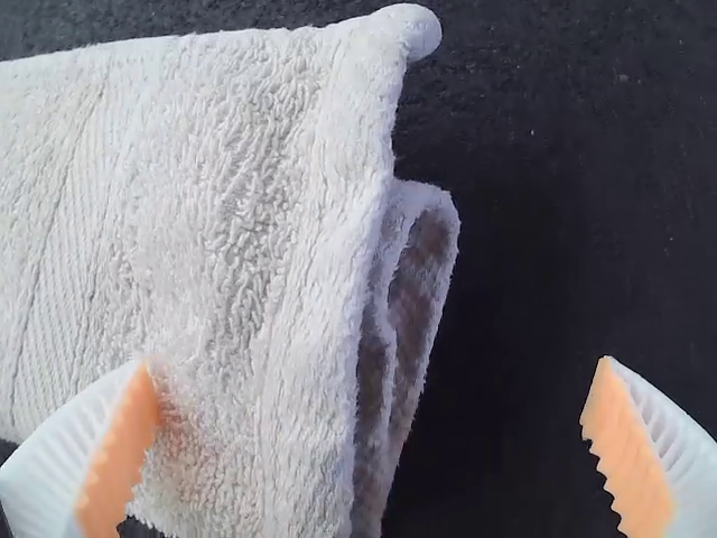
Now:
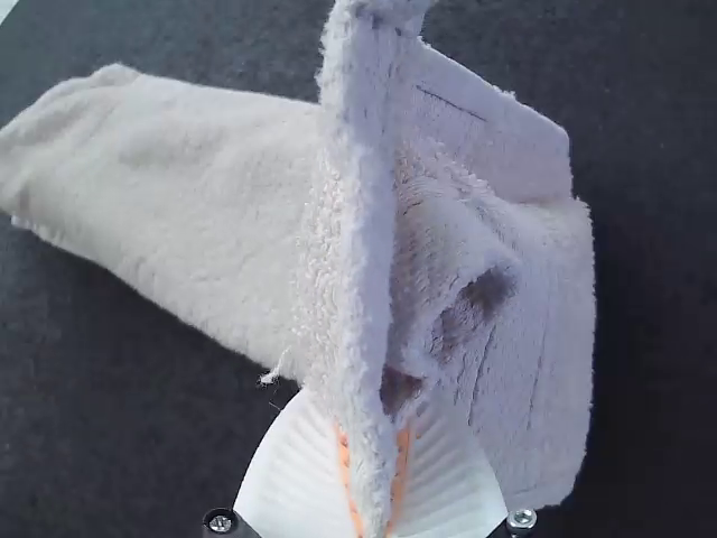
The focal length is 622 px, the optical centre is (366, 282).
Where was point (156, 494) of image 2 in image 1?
out of view
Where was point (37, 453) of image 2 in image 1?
out of view
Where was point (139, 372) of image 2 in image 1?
out of view
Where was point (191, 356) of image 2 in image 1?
out of view
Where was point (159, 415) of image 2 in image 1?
out of view
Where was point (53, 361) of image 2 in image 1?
out of view
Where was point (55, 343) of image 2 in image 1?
out of view
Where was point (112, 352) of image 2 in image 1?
out of view
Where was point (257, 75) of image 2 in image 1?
out of view
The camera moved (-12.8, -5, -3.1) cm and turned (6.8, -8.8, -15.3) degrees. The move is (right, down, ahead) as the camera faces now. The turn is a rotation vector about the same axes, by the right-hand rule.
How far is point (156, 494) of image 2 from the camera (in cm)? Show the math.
Same point in image 1: out of view, so can't triangulate
Estimated depth: about 22.7 cm
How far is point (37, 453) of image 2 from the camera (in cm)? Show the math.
Same point in image 1: out of view, so can't triangulate
Estimated depth: about 25.6 cm
